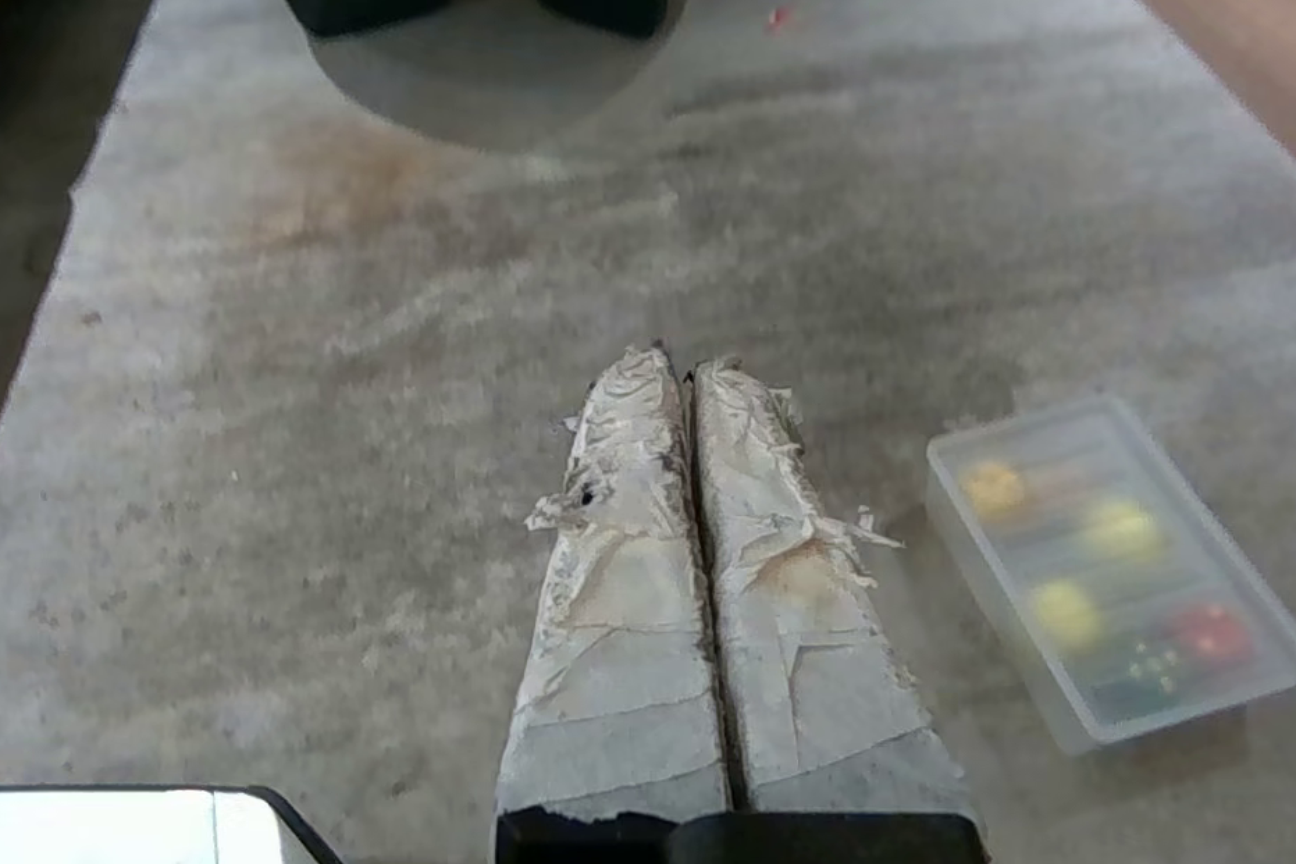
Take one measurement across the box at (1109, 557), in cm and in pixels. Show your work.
Real span: about 26.7 cm
Endpoints: (1028, 414), (1199, 716)
Apparent span = sqrt((1199 - 1028)^2 + (716 - 414)^2) = 347 px
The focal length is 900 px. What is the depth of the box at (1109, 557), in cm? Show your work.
Depth = focal length * real span / apparent span = 900 * 26.7 / 347 = 69.3 cm
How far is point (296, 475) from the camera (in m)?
0.883
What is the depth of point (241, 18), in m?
1.431
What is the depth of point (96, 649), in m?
0.790
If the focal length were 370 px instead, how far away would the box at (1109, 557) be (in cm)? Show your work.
Depth = focal length * real span / apparent span = 370 * 26.7 / 347 = 28.5 cm
